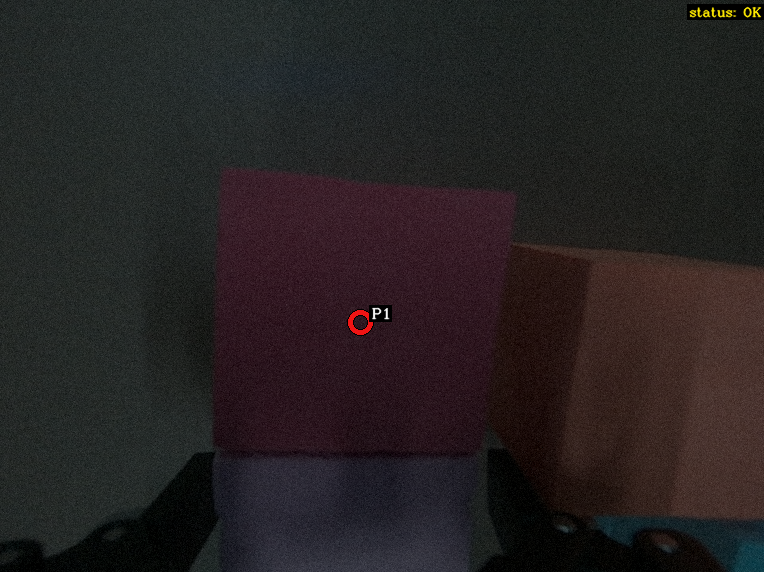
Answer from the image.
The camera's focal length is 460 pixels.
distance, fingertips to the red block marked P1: 3 in
